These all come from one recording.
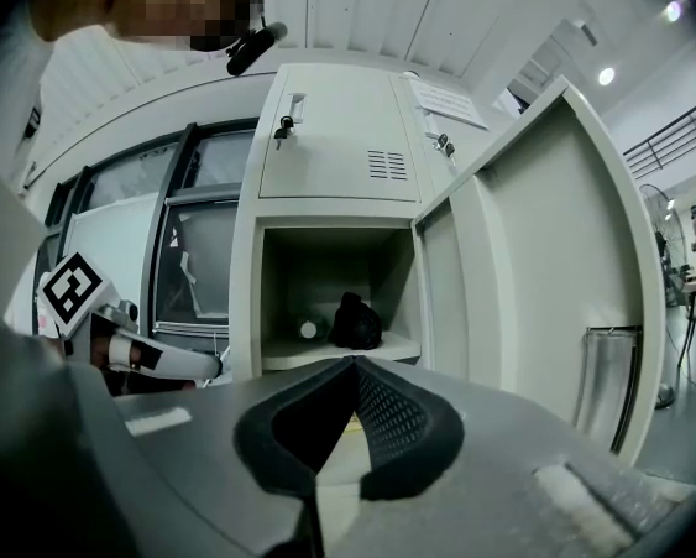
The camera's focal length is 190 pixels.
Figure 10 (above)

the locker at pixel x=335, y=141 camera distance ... 27 cm
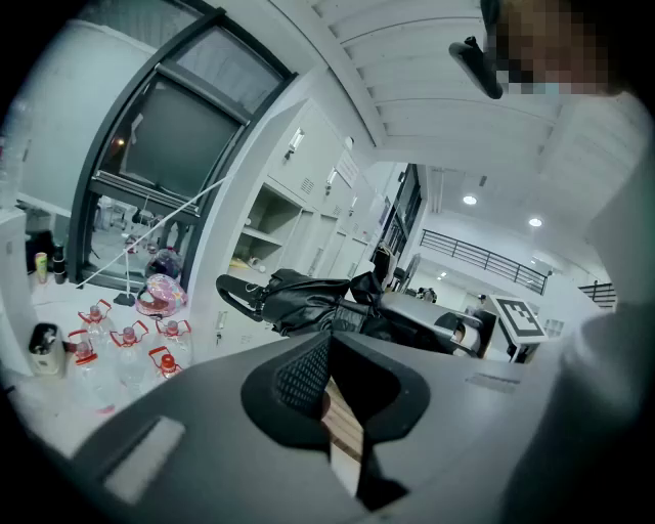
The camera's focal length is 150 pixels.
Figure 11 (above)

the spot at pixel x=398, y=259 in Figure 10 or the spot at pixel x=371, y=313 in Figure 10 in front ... the spot at pixel x=371, y=313 in Figure 10
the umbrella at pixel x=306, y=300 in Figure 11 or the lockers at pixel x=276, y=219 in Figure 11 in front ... the umbrella
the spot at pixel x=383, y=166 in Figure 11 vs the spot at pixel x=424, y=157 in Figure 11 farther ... the spot at pixel x=383, y=166 in Figure 11
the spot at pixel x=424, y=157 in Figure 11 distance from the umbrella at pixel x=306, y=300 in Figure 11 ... 199 cm
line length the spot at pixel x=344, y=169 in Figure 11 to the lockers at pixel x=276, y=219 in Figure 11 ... 50 cm
